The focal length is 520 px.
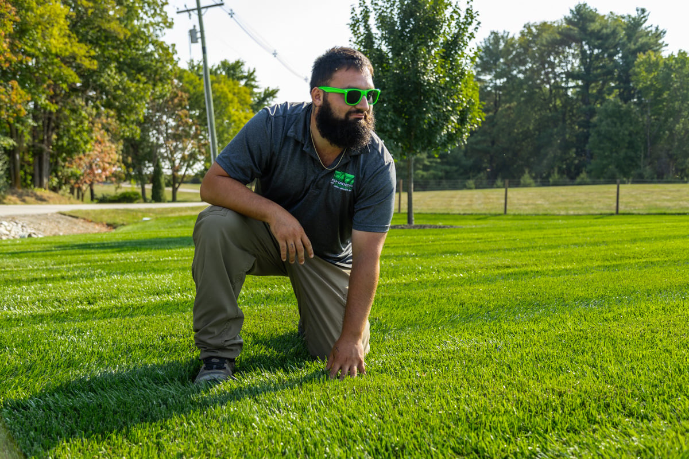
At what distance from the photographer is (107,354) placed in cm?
254

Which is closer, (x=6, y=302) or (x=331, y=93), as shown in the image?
(x=331, y=93)

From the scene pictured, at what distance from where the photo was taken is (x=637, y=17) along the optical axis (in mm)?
44812

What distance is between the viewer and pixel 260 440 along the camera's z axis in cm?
161

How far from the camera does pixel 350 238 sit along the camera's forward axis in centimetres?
278

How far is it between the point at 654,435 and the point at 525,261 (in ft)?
13.4

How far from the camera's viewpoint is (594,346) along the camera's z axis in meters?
2.38

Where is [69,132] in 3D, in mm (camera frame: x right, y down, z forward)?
(-11205, -3969, 21031)

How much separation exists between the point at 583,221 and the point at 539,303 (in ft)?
36.1

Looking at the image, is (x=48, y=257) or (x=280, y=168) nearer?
(x=280, y=168)

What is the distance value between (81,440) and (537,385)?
1.59 meters

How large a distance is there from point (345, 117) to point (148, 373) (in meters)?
1.43

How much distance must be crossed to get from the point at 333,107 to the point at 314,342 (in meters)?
1.13

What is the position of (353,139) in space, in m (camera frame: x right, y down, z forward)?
(0.04, -0.41, 2.34)

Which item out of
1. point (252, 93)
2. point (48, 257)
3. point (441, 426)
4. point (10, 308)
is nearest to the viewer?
point (441, 426)

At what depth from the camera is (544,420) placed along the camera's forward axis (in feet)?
5.41

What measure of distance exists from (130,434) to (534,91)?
1997 inches

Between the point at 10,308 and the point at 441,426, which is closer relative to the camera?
the point at 441,426

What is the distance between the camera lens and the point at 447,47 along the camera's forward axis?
37.7 ft

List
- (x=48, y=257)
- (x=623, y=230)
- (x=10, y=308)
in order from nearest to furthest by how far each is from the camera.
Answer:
(x=10, y=308)
(x=48, y=257)
(x=623, y=230)

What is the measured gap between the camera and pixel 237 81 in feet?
134

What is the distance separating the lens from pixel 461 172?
4966cm

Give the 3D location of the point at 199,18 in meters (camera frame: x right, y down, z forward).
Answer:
(-4.89, -7.14, 17.39)
